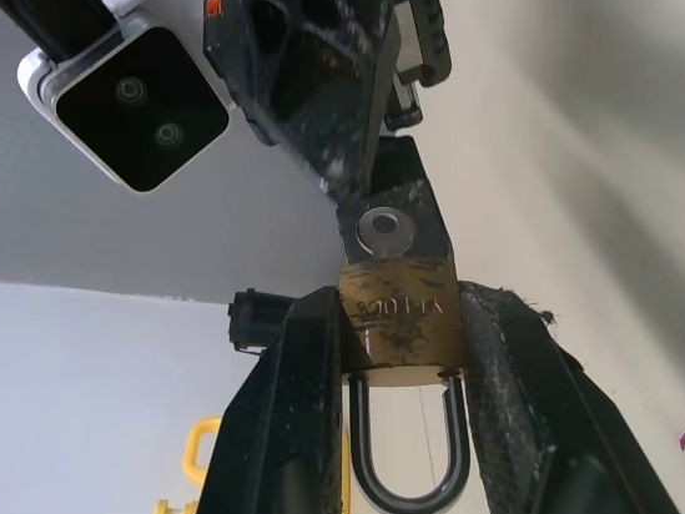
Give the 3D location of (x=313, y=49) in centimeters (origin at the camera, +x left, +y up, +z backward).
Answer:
(0.5, 3.9, -9.3)

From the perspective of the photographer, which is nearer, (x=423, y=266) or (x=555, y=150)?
(x=423, y=266)

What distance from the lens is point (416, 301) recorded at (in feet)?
0.298

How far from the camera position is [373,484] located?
9.0cm

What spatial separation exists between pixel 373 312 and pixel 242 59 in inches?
2.55

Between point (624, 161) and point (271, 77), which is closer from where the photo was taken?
point (271, 77)

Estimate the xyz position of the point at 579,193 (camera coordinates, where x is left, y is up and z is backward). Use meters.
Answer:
(-0.116, 0.031, -0.238)

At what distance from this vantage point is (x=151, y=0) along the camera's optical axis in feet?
0.458

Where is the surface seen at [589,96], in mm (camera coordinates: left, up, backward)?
(-122, 79, -240)

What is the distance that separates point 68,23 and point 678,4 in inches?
8.52

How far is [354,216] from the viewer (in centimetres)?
11.4

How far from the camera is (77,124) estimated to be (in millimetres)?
143

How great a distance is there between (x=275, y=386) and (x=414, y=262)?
1.52 inches

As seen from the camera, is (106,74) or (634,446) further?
(106,74)

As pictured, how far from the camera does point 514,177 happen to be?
12.17 inches

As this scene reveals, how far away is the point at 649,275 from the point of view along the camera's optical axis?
0.185 metres

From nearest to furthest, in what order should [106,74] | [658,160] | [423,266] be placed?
[423,266] → [106,74] → [658,160]

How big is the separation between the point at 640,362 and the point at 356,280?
14.6 centimetres

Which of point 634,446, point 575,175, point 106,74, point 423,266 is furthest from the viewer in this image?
point 575,175

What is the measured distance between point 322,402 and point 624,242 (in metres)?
0.183

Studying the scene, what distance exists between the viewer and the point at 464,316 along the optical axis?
0.090 m

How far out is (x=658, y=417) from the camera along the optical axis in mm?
171
